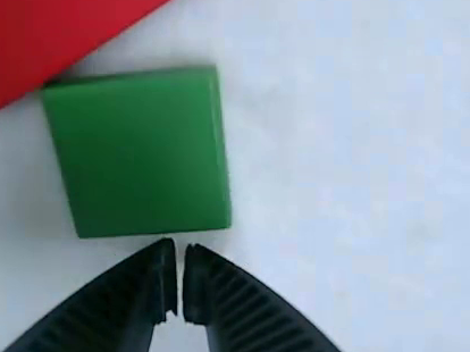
Q1. Based on the image, is the green square more than 15 mm across?
A1. Yes.

Q2. With the gripper camera fixed, should the green square be shifted right or left to centre it horizontally?
A2. Right.

